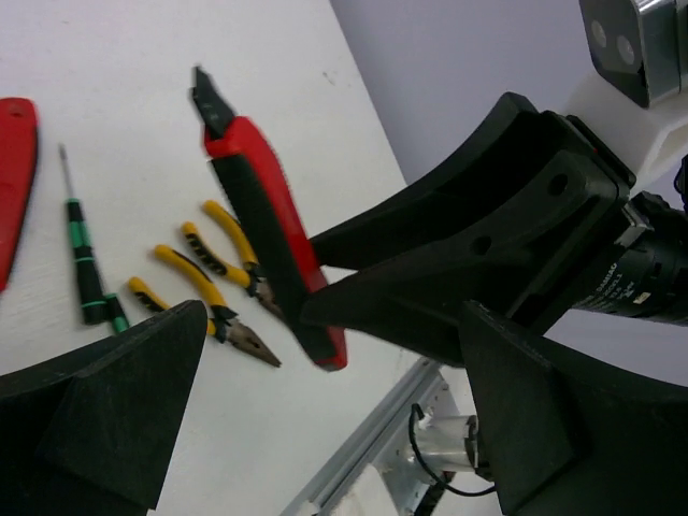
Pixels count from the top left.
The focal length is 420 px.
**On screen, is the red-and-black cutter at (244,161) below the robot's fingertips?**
No.

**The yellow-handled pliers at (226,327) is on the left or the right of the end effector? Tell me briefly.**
For the yellow-handled pliers at (226,327), it's left.

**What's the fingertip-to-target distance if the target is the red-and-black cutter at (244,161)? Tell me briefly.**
Looks like 60 mm.

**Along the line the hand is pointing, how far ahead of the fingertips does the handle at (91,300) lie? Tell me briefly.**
90 mm in the pointing direction.

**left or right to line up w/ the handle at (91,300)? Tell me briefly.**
The handle at (91,300)? left.

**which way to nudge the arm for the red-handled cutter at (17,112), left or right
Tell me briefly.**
Easy: left.

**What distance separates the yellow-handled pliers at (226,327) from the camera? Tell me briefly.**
About 384 mm from the camera.

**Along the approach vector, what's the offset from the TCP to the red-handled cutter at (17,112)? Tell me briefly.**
Approx. 188 mm.

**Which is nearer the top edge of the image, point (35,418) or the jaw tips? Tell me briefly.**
The jaw tips are nearer the top of the image than point (35,418).

